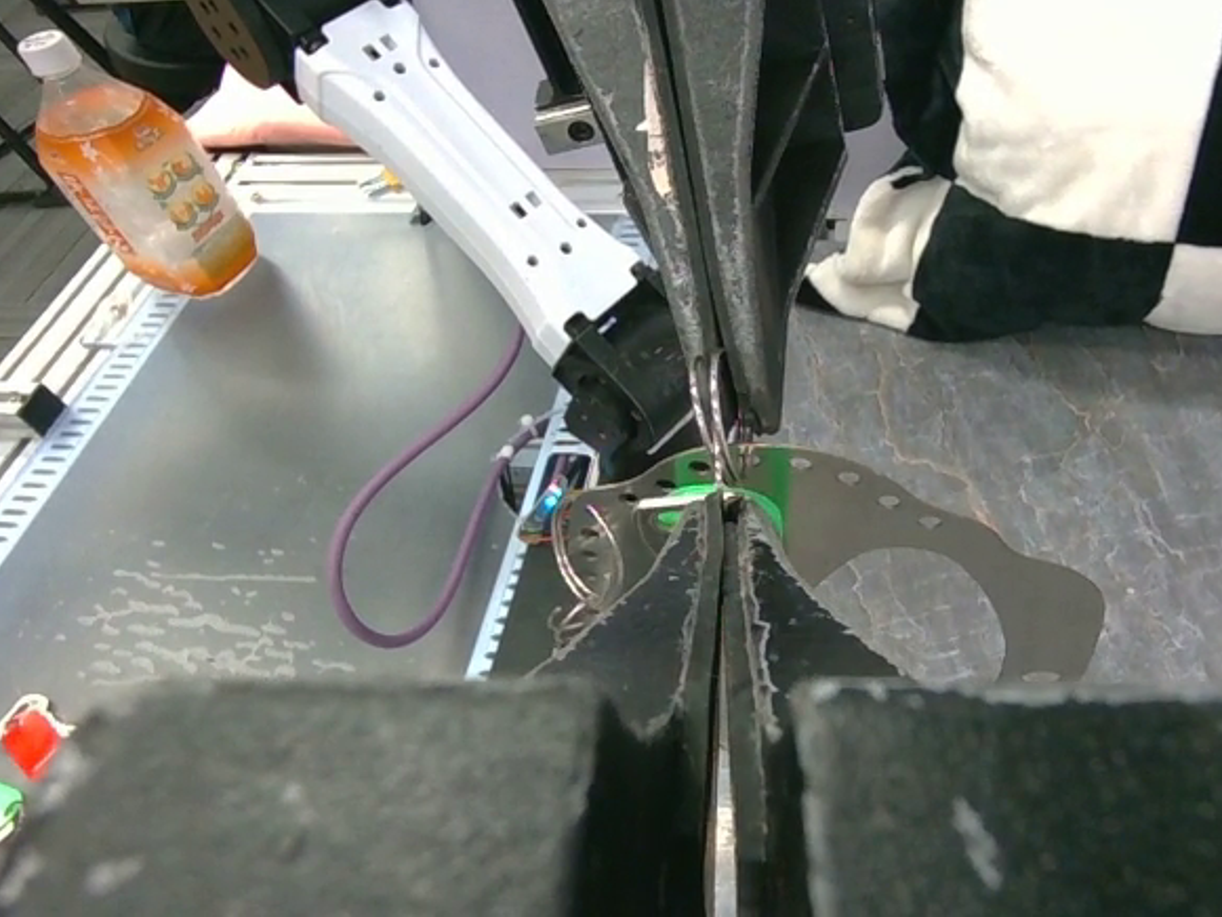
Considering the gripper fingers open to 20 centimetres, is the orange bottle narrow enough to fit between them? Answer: Yep
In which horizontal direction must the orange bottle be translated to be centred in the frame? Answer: right
